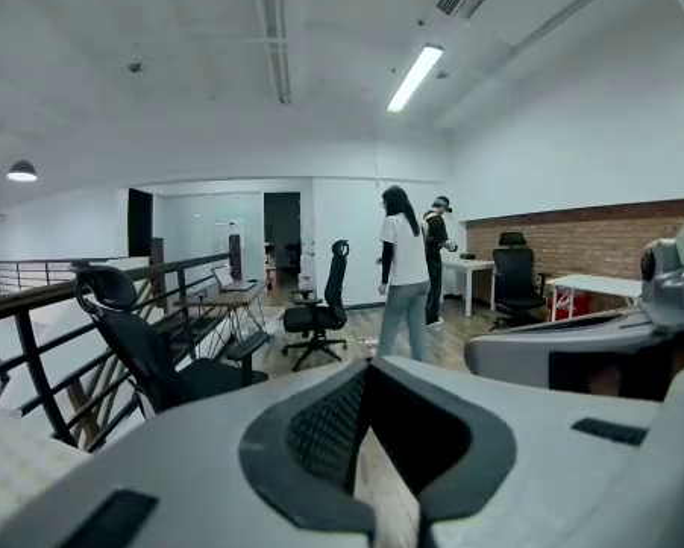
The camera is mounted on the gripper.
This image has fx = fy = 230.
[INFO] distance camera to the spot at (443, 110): 3.1 meters
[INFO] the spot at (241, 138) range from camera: 3.1 meters
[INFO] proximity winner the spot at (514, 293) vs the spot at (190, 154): the spot at (514, 293)
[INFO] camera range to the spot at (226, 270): 2.3 meters
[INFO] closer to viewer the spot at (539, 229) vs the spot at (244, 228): the spot at (539, 229)
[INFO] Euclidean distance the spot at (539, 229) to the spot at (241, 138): 4.4 meters
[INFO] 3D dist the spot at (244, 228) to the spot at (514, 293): 5.2 meters
